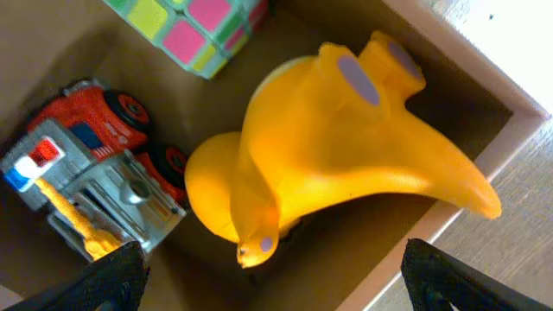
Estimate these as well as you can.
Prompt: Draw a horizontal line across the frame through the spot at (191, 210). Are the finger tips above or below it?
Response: below

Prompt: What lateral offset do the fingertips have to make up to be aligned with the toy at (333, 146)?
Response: 2.0 centimetres to the right

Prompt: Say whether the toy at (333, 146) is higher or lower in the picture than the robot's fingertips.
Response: higher

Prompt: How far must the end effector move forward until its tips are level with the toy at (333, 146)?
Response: 1.6 centimetres

